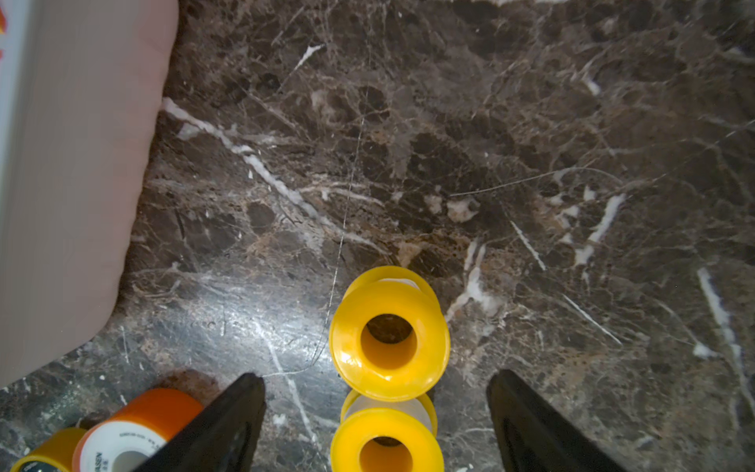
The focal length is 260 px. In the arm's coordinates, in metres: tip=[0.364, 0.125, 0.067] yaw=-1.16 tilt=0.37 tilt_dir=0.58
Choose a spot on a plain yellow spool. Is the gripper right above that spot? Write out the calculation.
Plain yellow spool: at (391, 372)
Going straight down, the gripper lands at: (384, 319)
Offset right in the picture: about 0.005 m
Offset up in the picture: about -0.015 m
Picture right, in the arm's axes = (cos(yaw), sin(yaw)) = (cos(-1.16), sin(-1.16)) = (0.399, -0.917)
Picture up, in the arm's axes = (-sin(yaw), cos(yaw)) = (0.917, 0.399)
Move = offset right * picture right + offset up * picture up = 0.005 * (0.399, -0.917) + (-0.015) * (0.917, 0.399) = (-0.012, -0.011) m
New position = tip + move = (0.364, 0.125) + (-0.012, -0.011) = (0.352, 0.114) m
Length of the move = sqrt((-0.012)^2 + (-0.011)^2) = 0.016 m
Lined up (within 0.02 m)? 0.016 < 0.02, so yes
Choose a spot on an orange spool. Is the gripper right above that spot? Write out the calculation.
Orange spool: at (127, 438)
Going straight down, the gripper lands at: (384, 319)
Offset right in the picture: about -0.141 m
Offset up in the picture: about -0.060 m
Picture right, in the arm's axes = (cos(yaw), sin(yaw)) = (cos(-1.16), sin(-1.16)) = (0.399, -0.917)
Picture up, in the arm's axes = (-sin(yaw), cos(yaw)) = (0.917, 0.399)
Move = offset right * picture right + offset up * picture up = -0.141 * (0.399, -0.917) + (-0.060) * (0.917, 0.399) = (-0.111, 0.105) m
New position = tip + move = (0.364, 0.125) + (-0.111, 0.105) = (0.253, 0.230) m
Length of the move = sqrt((-0.111)^2 + 0.105^2) = 0.153 m
Lined up (within 0.02 m)? 0.153 >= 0.02, so no
